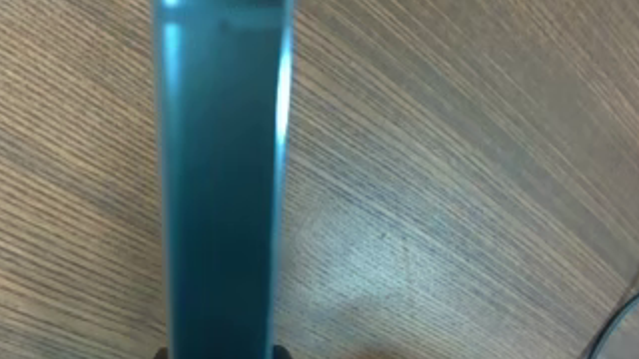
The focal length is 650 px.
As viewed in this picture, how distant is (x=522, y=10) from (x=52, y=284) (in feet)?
0.715

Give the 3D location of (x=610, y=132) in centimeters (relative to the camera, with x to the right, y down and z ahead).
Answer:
(14.0, -2.3, 33.7)

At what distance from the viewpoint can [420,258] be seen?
11.79 inches

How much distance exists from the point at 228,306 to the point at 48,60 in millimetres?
161

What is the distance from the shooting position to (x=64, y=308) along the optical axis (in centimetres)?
22.1

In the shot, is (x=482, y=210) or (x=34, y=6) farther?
(x=482, y=210)

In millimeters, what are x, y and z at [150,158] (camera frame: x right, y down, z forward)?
(-59, -7, 220)

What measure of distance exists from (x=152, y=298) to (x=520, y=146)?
0.178 m

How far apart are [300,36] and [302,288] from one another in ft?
0.338

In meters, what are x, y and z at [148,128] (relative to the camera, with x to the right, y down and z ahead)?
(-0.059, -0.017, 0.216)

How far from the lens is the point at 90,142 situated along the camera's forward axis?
20.8 centimetres

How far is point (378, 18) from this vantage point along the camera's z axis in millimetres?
250

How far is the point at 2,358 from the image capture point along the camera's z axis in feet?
0.703

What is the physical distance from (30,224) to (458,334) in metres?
0.211

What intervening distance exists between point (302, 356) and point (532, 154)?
14.0 cm

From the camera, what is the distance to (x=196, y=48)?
4.8 cm

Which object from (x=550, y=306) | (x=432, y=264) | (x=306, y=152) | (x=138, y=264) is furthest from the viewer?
(x=550, y=306)

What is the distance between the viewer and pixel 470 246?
1.027 feet

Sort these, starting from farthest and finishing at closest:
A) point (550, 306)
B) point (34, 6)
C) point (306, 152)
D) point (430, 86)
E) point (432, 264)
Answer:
1. point (550, 306)
2. point (432, 264)
3. point (430, 86)
4. point (306, 152)
5. point (34, 6)

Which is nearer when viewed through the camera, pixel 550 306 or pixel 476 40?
pixel 476 40

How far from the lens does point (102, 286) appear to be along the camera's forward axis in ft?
0.740

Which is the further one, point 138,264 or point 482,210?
point 482,210

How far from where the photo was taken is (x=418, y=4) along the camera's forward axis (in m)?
0.257
